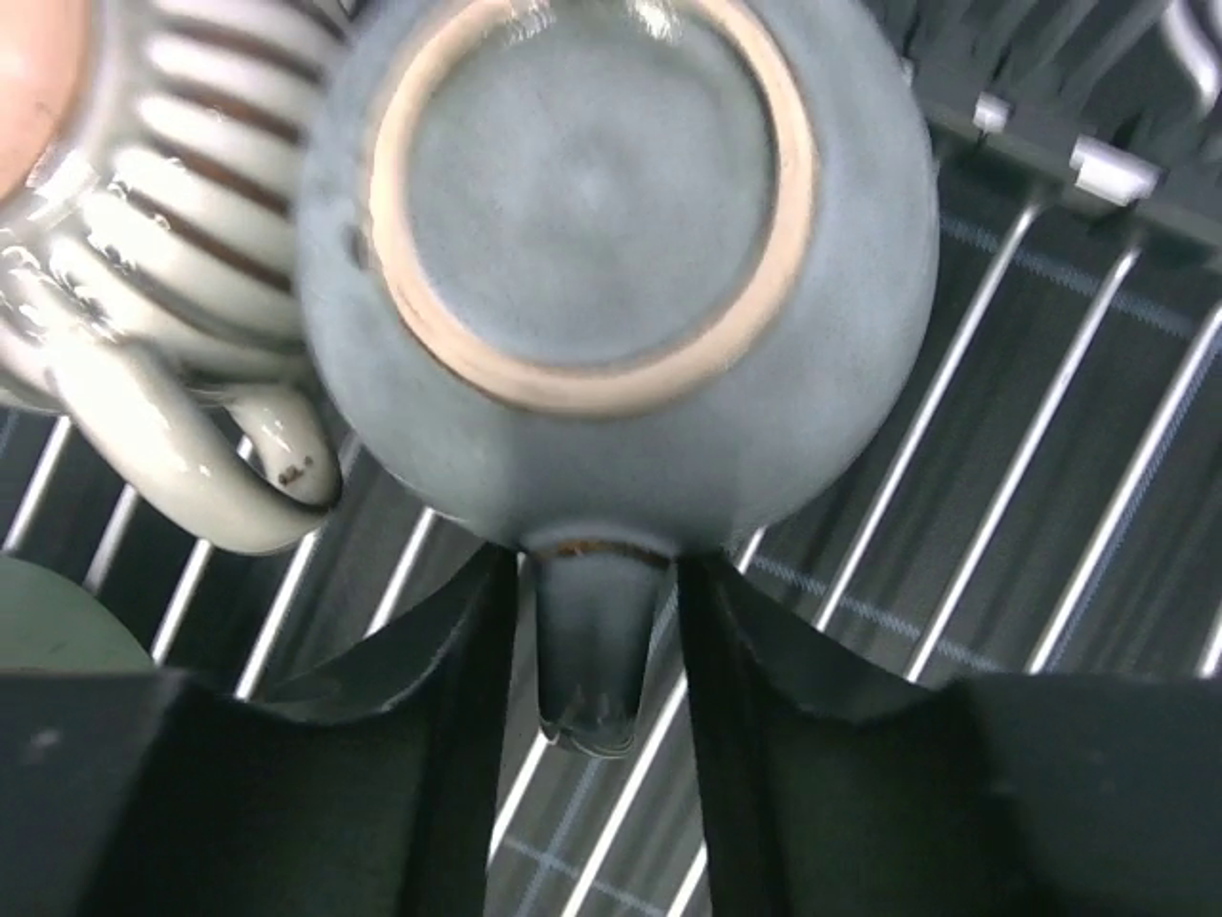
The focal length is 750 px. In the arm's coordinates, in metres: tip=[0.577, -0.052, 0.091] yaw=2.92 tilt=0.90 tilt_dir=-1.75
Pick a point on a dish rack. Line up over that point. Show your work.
Dish rack: pixel (1024, 524)
Where the gripper would land: (596, 554)
Offset right in the picture ≈ 0.117 m
Offset up in the picture ≈ 0.002 m
Picture right, in the arm's axes = (cos(yaw), sin(yaw)) = (cos(2.92), sin(2.92)) = (-0.976, 0.220)
Picture up, in the arm's axes = (-sin(yaw), cos(yaw)) = (-0.220, -0.976)
Move = offset right × picture right + offset up × picture up = 0.117 × (-0.976, 0.220) + 0.002 × (-0.220, -0.976) = (-0.115, 0.024) m
Target = tip + move = (0.577, -0.052) + (-0.115, 0.024) = (0.462, -0.028) m
Distance to move = √((-0.115)² + 0.024²) = 0.117 m
Already lined up (within 0.02 m)? 0.117 ≥ 0.02, so no
